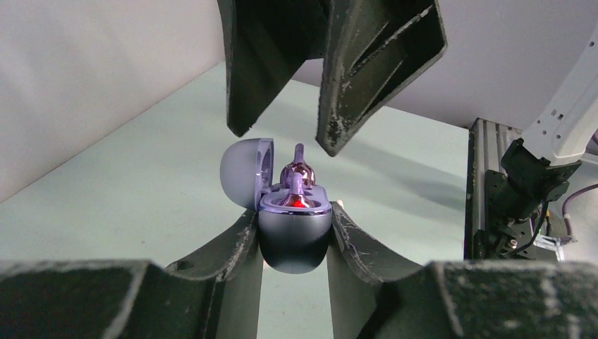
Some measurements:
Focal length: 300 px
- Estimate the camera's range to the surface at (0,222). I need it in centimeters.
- 45.4 centimeters
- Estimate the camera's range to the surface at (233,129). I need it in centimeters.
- 19.4 centimeters
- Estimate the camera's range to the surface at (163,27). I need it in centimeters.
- 68.0 centimeters
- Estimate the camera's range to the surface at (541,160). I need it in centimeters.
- 43.5 centimeters
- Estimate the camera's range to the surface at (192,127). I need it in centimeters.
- 66.2 centimeters
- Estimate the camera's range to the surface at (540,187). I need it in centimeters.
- 45.2 centimeters
